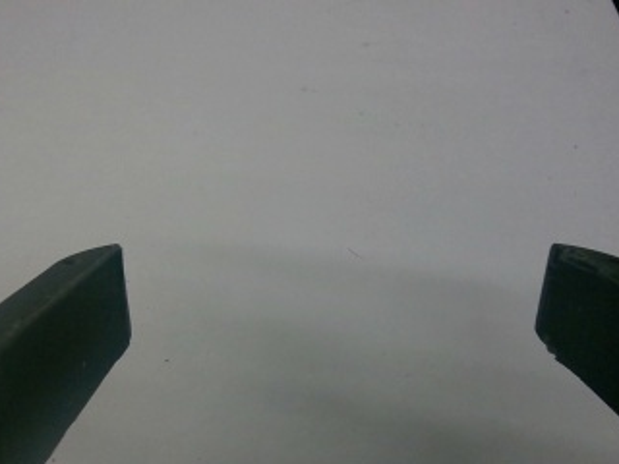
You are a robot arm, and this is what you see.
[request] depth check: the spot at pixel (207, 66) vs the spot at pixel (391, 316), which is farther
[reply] That's the spot at pixel (207, 66).
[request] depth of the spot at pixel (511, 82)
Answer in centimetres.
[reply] I'd say 22.2 cm.
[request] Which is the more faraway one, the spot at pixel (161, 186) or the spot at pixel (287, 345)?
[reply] The spot at pixel (161, 186) is the more distant one.
